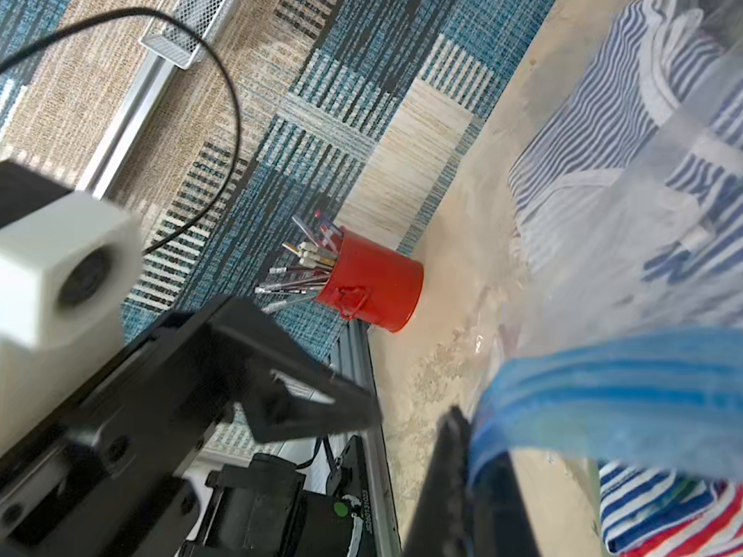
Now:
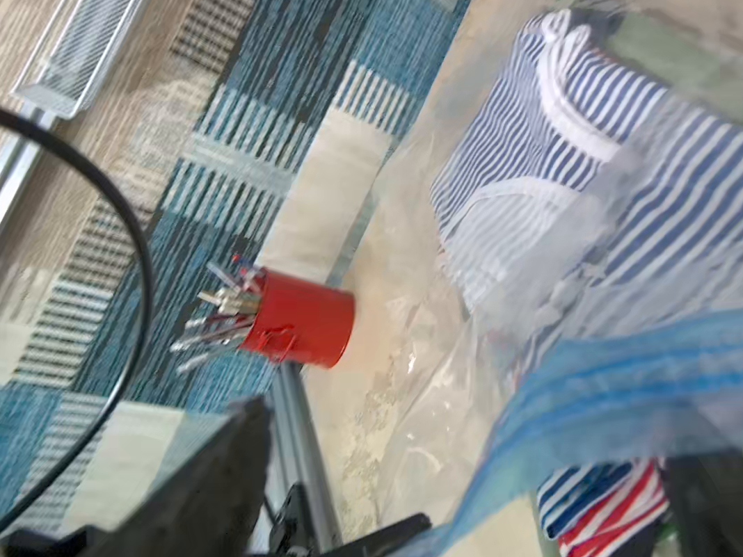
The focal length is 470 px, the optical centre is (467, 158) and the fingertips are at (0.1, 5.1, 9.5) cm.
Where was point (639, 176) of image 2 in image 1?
out of view
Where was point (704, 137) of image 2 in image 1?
out of view
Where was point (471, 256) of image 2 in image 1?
[548, 244]
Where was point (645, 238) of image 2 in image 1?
out of view
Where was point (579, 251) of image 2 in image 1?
[667, 252]
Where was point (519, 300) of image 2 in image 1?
[595, 295]
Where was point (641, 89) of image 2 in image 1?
out of view
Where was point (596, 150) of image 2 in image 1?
[700, 148]
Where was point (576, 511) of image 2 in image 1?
[643, 531]
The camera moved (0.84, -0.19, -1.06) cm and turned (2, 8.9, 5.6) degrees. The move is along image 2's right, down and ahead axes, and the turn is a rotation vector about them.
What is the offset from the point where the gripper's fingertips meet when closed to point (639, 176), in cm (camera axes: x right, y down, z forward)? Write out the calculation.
In image 1: out of view, so can't triangulate
Depth by eye: about 26.5 cm
Right of the camera = (x - centre x) * depth / focal length = (639 - 467) * 26.5 / 470 = 9.7 cm
Down from the camera = (y - centre y) * depth / focal length = (176 - 158) * 26.5 / 470 = 1.0 cm
From the fingertips = (right, down, depth) - fingertips = (9.7, 1.0, 26.5) - (0.1, 5.1, 9.5) = (9.6, -4.1, 17.0) cm
Between the fingers? no
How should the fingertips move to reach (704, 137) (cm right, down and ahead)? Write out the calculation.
In image 1: out of view, so can't triangulate
Depth by eye: about 24.4 cm
Right of the camera = (x - centre x) * depth / focal length = (704 - 467) * 24.4 / 470 = 12.3 cm
Down from the camera = (y - centre y) * depth / focal length = (137 - 158) * 24.4 / 470 = -1.1 cm
From the fingertips = (right, down, depth) - fingertips = (12.3, -1.1, 24.4) - (0.1, 5.1, 9.5) = (12.2, -6.2, 14.9) cm
Between the fingers? no
